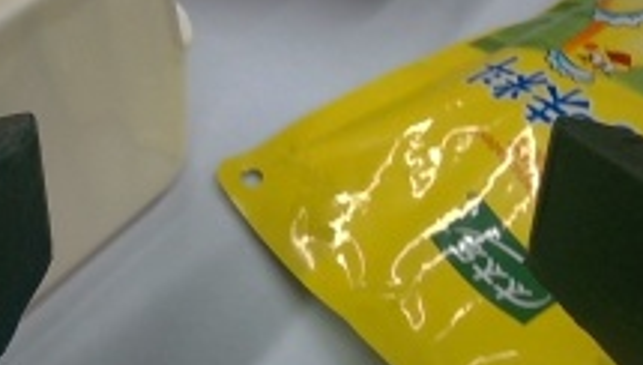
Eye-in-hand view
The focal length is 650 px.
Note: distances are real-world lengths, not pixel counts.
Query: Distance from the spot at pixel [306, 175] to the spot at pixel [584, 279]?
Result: Around 109 millimetres
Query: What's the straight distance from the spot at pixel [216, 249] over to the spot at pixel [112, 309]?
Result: Around 33 millimetres
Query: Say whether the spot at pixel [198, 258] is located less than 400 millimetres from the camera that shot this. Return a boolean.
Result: True
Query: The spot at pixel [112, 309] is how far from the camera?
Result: Around 170 millimetres
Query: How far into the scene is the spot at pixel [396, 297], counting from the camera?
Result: Around 168 millimetres
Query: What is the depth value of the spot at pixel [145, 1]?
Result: Around 130 millimetres
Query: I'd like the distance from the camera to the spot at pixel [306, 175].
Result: Around 195 millimetres
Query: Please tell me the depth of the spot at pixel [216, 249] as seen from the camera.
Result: Around 184 millimetres
